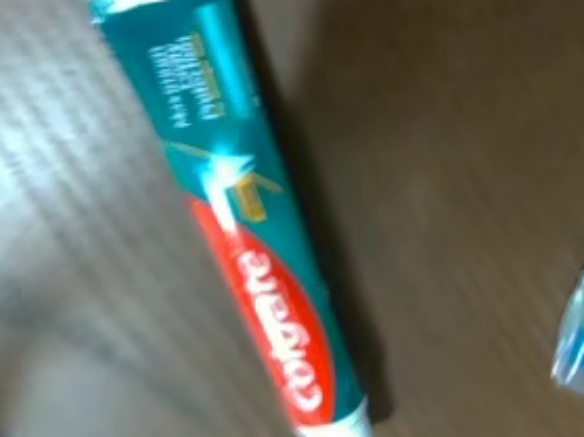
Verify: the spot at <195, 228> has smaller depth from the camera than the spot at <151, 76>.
No
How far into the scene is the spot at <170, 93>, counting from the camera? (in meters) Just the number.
0.163
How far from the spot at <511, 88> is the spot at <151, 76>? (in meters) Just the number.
0.089
